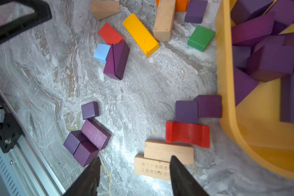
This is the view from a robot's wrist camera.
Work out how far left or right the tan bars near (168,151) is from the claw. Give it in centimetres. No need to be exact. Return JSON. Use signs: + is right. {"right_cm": 6}
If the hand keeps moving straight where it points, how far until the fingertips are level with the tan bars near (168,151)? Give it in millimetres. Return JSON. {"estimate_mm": 62}
